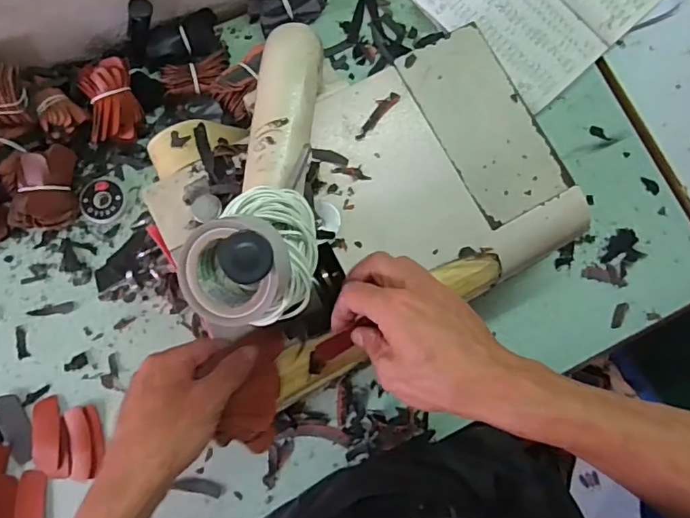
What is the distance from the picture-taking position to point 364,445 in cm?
57.0

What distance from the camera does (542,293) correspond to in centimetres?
59.2

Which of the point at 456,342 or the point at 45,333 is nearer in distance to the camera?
the point at 456,342

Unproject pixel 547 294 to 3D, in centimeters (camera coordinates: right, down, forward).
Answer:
(22.6, 3.5, 59.3)

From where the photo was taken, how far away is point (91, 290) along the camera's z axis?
1.843 feet

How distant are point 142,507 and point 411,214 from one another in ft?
0.94

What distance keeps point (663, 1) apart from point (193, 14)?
0.56 meters

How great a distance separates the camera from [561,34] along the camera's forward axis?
0.59 m

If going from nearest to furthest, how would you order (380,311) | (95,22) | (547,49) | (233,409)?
(380,311)
(233,409)
(95,22)
(547,49)

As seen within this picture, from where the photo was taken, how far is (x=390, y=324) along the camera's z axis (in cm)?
34.7

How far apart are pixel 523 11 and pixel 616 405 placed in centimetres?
46.7

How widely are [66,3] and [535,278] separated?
564 millimetres

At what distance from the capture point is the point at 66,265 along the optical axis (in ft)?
1.84

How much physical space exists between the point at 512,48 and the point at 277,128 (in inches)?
15.22

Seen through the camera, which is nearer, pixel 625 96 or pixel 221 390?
pixel 221 390

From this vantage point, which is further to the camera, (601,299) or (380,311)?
(601,299)

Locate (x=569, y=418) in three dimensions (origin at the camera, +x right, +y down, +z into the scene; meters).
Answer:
(0.126, 0.087, 0.307)

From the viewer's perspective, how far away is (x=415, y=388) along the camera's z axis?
338 mm

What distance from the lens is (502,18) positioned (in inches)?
22.87

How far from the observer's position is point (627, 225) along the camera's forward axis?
0.61 m

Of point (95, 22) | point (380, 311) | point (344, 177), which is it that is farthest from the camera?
point (95, 22)

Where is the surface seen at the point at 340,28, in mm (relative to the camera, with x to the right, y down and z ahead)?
(-5, -283, 597)

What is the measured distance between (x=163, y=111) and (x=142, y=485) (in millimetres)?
402
